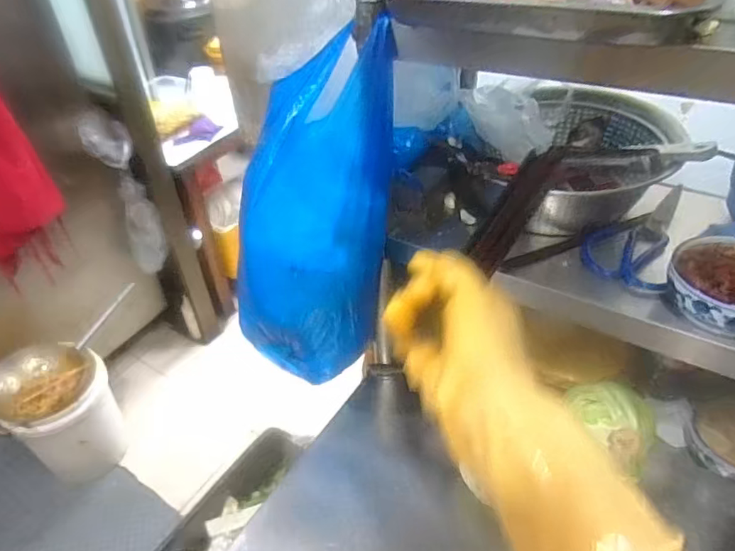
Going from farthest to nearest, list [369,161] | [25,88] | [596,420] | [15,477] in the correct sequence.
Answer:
1. [15,477]
2. [25,88]
3. [596,420]
4. [369,161]

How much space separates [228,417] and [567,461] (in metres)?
1.751

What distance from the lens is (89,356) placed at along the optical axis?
60.84 inches

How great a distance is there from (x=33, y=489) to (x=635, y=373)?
174.2 centimetres

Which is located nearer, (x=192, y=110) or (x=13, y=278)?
(x=13, y=278)

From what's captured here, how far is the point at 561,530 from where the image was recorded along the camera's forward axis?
1.070 ft

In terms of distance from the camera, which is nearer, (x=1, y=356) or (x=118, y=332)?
(x=1, y=356)

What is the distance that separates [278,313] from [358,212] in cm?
18.6

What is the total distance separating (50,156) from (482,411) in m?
1.515

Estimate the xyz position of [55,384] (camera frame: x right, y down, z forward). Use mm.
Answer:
(-917, 320, 1471)

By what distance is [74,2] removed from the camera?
4.347ft

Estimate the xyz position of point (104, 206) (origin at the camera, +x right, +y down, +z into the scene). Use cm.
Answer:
(-85.6, -22.3, 165.3)

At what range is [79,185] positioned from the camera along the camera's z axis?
1539mm

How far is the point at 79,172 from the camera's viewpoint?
152.0 cm

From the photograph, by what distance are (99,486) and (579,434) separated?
65.79 inches

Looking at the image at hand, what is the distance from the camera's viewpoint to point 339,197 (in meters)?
0.620

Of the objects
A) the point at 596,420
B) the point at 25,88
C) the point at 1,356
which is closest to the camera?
the point at 596,420

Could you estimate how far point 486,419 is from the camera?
1.172 feet

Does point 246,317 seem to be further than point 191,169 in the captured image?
No

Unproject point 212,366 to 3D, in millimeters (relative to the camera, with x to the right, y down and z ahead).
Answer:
(-602, 353, 1996)

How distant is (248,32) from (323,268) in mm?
708

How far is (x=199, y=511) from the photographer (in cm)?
107.3

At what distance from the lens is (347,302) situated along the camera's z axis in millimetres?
683
